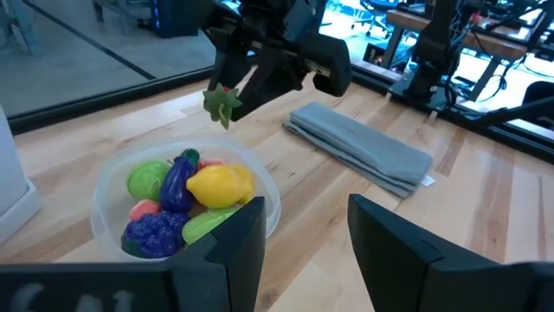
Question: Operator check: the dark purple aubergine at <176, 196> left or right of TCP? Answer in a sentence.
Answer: That's left.

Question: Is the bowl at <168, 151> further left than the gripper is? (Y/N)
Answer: Y

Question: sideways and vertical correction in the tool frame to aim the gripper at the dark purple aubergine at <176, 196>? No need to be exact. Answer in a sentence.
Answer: Shift 112 mm left and 72 mm down.

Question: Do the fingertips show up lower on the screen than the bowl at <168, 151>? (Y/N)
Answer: Y.

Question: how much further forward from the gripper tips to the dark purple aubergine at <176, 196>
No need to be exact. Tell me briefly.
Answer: 147 mm more.

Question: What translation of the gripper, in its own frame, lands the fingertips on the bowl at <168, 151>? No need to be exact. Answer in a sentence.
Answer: Move 146 mm left, 51 mm down and 224 mm forward.

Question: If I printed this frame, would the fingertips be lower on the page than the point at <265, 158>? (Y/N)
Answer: Y.

